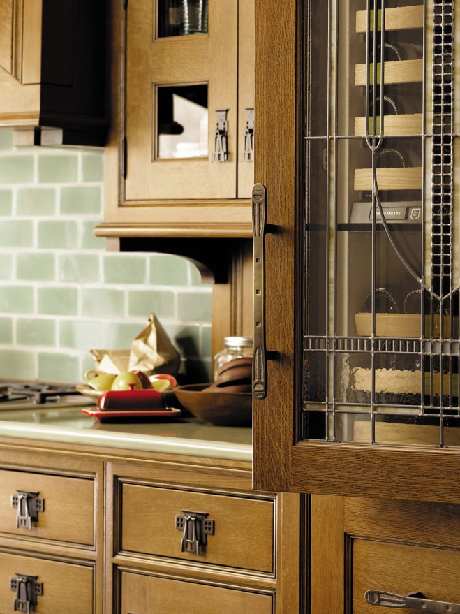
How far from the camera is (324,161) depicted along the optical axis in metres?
2.29

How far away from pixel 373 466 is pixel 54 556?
0.96 meters

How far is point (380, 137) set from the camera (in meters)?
2.27

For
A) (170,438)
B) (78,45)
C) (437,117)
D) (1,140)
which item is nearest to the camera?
(437,117)

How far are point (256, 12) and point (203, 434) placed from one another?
36.3 inches

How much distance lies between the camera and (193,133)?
10.3ft

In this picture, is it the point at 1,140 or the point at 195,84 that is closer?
the point at 195,84

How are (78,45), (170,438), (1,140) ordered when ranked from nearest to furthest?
(170,438) → (78,45) → (1,140)

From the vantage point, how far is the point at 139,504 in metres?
2.76

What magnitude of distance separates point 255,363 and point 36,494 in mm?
843

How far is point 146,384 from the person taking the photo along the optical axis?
326 cm

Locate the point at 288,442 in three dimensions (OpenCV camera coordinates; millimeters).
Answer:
(99, 228, 2269)

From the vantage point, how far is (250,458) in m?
2.56

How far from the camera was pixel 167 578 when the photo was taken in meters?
2.71

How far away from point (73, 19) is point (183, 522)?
1.27m

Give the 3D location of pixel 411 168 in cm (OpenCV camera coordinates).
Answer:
(30, -23, 225)

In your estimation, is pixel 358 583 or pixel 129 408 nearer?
pixel 358 583

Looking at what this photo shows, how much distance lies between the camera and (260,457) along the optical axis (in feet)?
7.54

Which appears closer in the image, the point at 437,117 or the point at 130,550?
the point at 437,117

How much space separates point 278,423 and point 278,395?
49 millimetres

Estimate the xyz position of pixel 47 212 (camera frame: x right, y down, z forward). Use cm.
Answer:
(-51, -26, 378)

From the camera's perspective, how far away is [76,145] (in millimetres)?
3246

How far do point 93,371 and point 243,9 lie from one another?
0.96m
